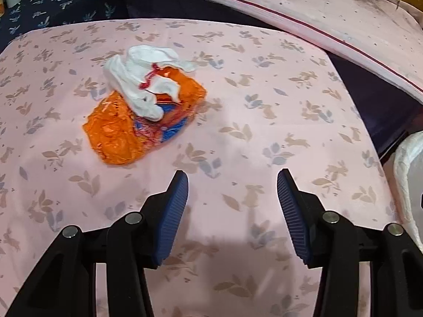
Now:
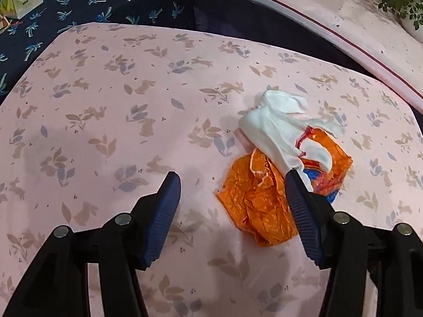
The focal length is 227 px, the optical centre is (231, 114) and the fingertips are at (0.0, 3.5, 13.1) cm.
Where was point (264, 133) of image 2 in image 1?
[114, 74]
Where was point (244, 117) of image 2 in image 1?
[104, 67]
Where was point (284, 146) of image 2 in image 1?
[129, 82]
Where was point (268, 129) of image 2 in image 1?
[117, 71]
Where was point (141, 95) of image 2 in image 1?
[52, 72]
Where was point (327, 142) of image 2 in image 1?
[181, 78]
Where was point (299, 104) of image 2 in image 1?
[166, 54]
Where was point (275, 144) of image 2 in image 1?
[119, 81]
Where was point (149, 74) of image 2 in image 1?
[60, 56]
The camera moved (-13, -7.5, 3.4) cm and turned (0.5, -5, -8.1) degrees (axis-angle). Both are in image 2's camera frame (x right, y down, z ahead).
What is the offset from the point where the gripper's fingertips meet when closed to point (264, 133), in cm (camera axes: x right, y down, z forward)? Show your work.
Match in image 1: (114, 74)
Lens distortion: too large to triangulate
Depth by eye ≈ 19.8 cm
Right of the camera = (x - centre x) × depth / focal length = (264 - 231) × 19.8 / 227 = 2.9 cm
Down from the camera = (y - centre y) × depth / focal length = (133 - 114) × 19.8 / 227 = 1.7 cm
From the fingertips = (right, down, depth) - fingertips = (2.9, 1.7, 19.8) - (0.0, 3.5, 13.1) = (2.9, -1.8, 6.7) cm
Is that point where the fingertips would close? no
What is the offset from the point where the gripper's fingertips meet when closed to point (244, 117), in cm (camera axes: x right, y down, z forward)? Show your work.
Match in image 1: (104, 67)
Lens distortion: too large to triangulate
Depth by eye ≈ 21.3 cm
Right of the camera = (x - centre x) × depth / focal length = (244 - 231) × 21.3 / 227 = 1.2 cm
Down from the camera = (y - centre y) × depth / focal length = (117 - 114) × 21.3 / 227 = 0.3 cm
From the fingertips = (right, down, depth) - fingertips = (1.2, 0.3, 21.3) - (0.0, 3.5, 13.1) = (1.2, -3.2, 8.2) cm
Is that point where the fingertips would close? no
